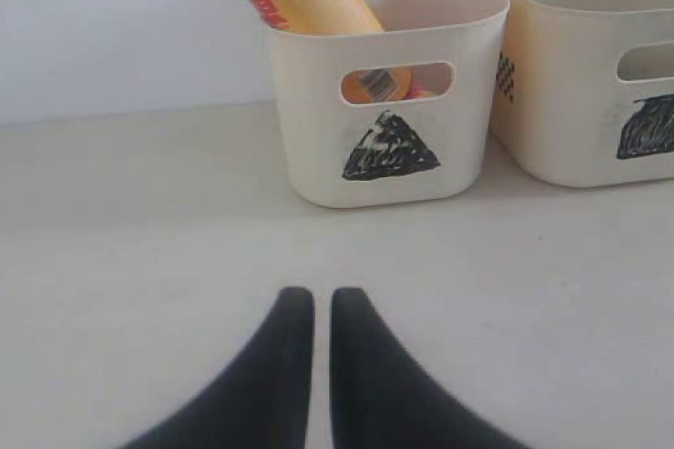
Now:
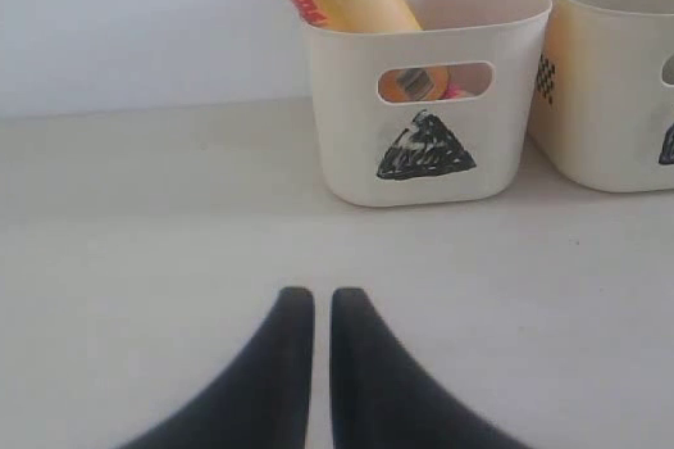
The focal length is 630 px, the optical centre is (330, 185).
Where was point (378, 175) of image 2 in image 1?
[344, 176]
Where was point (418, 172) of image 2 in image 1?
[383, 172]
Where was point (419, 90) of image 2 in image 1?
[382, 91]
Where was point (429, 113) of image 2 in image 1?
[393, 113]
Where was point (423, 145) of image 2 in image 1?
[387, 145]
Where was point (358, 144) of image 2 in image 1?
[323, 146]
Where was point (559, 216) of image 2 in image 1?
[522, 212]
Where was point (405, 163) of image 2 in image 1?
[370, 164]
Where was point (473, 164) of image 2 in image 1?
[437, 163]
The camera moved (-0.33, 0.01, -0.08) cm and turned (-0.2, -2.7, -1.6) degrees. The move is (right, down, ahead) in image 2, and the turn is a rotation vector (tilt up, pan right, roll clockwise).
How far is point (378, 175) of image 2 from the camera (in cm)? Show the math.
In image 1: (344, 176)
Lens distortion: small
Corrected for the turn = (344, 176) rotated by (0.2, 2.7, 1.6) degrees = (374, 175)
Disparity in x = 374 - 378 = -4 px, too small to triangulate
Depth: about 45.3 cm
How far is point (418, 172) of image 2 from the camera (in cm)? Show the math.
In image 1: (383, 172)
Lens distortion: small
Corrected for the turn = (383, 172) rotated by (0.2, 2.7, 1.6) degrees = (413, 172)
Disparity in x = 413 - 418 = -5 px, too small to triangulate
Depth: about 45.2 cm
